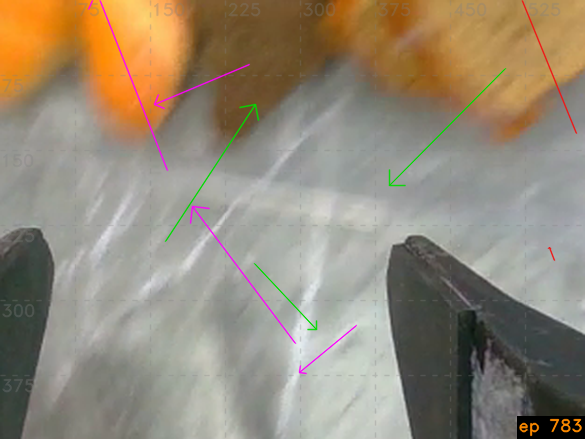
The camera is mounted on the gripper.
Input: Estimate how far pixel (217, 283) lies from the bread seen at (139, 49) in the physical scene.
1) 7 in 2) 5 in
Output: 2) 5 in
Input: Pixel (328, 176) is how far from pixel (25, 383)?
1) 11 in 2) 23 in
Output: 1) 11 in
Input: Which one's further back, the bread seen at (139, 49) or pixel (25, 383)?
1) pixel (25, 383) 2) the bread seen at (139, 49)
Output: 2) the bread seen at (139, 49)
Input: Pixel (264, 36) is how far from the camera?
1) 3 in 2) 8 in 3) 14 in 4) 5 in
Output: 3) 14 in
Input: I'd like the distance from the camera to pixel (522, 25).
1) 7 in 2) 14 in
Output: 2) 14 in
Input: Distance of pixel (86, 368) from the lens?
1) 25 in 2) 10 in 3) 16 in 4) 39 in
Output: 3) 16 in
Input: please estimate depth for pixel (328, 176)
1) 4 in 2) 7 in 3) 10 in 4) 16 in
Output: 4) 16 in
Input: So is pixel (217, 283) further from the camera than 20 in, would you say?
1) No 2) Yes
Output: 1) No
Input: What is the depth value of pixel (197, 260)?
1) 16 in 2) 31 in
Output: 1) 16 in
